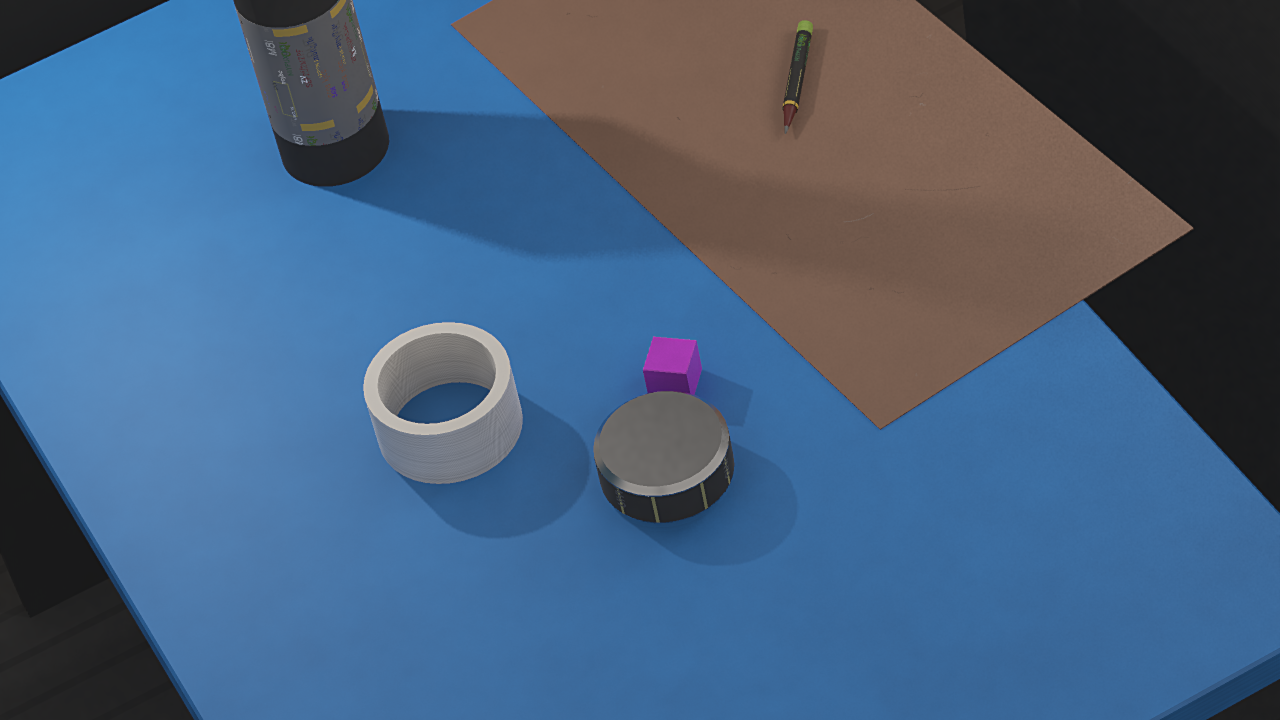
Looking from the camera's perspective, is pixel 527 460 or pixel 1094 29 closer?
pixel 527 460

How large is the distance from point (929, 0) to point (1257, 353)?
0.76 metres

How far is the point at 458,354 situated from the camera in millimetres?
2382

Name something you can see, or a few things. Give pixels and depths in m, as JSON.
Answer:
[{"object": "can", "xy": [664, 456], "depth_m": 2.291}, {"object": "cube", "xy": [672, 365], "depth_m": 2.348}]

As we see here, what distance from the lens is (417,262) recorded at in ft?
8.14

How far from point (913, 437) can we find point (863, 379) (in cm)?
5.9

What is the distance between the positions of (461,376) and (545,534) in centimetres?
14.4

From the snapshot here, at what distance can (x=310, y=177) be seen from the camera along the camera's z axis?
2.54 meters

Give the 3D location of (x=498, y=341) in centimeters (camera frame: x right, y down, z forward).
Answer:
(-9.0, -1.2, 235.7)

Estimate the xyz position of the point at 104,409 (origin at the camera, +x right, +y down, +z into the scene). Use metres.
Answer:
(-0.350, 0.032, 2.432)

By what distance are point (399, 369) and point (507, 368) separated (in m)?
0.08

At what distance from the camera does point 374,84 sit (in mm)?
2524

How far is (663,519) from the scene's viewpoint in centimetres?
229.3

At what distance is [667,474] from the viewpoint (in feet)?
7.48

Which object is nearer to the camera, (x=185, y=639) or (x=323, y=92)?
(x=185, y=639)

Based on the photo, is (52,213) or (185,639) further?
(52,213)

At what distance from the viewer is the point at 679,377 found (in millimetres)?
2347

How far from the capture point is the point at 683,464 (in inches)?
89.94
